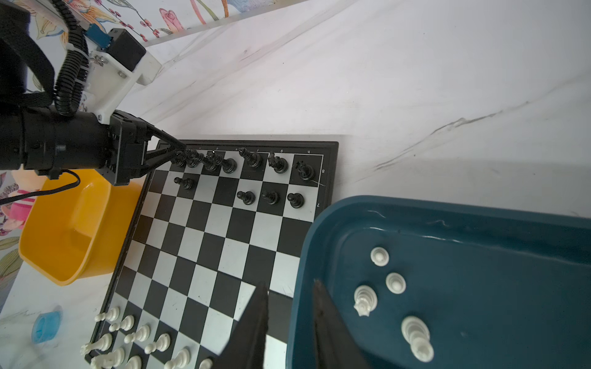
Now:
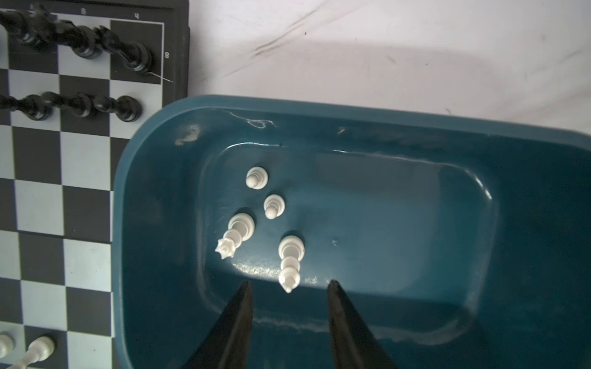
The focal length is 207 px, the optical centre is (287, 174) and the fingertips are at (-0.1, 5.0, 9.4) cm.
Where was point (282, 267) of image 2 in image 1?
[411, 339]
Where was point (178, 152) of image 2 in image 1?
[329, 230]
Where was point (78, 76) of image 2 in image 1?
[272, 182]
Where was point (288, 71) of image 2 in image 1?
[402, 179]
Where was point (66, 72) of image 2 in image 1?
[266, 180]
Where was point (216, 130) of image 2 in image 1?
[353, 218]
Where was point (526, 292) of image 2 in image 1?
out of view
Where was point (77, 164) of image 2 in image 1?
[260, 232]
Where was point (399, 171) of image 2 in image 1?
[525, 266]
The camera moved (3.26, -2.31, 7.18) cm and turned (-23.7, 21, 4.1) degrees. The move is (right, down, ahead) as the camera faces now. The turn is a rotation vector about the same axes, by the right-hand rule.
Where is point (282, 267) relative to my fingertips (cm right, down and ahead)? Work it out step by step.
Match in image 1: (411, 339)
Lens distortion: small, but non-square pixels can throw off triangulation
Estimated depth: about 13.3 cm
Right of the camera: about -0.3 cm
Down from the camera: about 5.6 cm
From the fingertips = (right, down, depth) - fingertips = (-0.3, 5.6, 13.3) - (-0.1, 5.0, 9.4) = (-0.2, 0.6, 3.9) cm
Between the fingers? no
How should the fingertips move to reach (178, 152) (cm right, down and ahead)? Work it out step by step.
Match in image 1: (329, 230)
Lens distortion: small
Corrected for the turn = (329, 230) rotated by (23.7, -21, -4.1) degrees = (252, 142)
Parallax in x = 252 - 178 = 74 px
Pixels from centre = 252 - 287 = -35 px
Depth = (focal length * move right - pixels from centre * move ahead) / parallax = (207 * 3.26 - (-35) * 7.18) / 74 = (674.82 - (-251.3)) / 74 = 926.12 / 74 = 12.5 cm
Right of the camera = (x - centre x) * depth / focal length = (178 - 287) * 12.5 / 207 = -6.6 cm
Down from the camera = (y - centre y) * depth / focal length = (152 - 174) * 12.5 / 207 = -1.3 cm
From the fingertips = (right, down, depth) - fingertips = (-6.6, -1.3, 12.5) - (-0.1, 5.0, 9.4) = (-6.5, -6.3, 3.1) cm
Between the fingers? no
